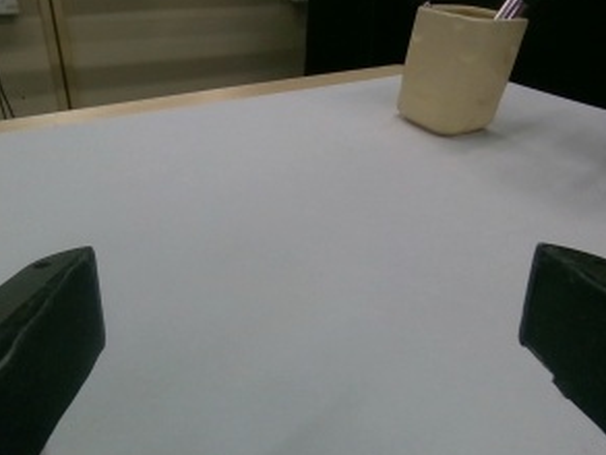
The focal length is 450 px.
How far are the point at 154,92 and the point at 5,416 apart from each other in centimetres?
163.7

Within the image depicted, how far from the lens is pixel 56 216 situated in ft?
0.897

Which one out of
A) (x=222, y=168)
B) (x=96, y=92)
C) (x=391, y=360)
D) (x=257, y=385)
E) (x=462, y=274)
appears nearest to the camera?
(x=257, y=385)

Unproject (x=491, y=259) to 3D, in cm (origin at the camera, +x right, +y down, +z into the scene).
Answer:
(11.6, 2.0, 28.8)

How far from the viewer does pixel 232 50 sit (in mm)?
1656

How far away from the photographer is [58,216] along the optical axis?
274 mm

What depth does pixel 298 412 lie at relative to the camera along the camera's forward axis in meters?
0.181

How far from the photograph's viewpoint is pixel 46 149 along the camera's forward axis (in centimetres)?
34.6

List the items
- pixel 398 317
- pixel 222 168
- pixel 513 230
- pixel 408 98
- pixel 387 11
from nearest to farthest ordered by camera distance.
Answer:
pixel 398 317, pixel 513 230, pixel 222 168, pixel 408 98, pixel 387 11

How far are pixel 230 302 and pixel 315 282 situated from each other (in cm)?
5.0

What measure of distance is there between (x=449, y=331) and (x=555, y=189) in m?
0.221

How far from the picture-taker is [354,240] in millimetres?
288

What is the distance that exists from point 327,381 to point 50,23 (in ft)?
4.681

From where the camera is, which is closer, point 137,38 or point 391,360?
point 391,360

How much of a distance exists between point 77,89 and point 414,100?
126.1cm

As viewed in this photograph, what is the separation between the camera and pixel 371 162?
1.284 ft

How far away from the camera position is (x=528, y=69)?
1.022 metres

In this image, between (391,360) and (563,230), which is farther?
(563,230)

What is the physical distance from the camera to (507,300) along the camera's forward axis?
0.257 meters

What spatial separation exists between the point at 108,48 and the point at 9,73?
0.990ft

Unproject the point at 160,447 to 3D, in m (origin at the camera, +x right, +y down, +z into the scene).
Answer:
(-0.053, 0.081, 0.160)

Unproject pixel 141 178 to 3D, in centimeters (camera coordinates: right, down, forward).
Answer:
(-12.0, -3.6, 32.5)

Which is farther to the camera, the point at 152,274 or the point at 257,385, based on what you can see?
the point at 152,274
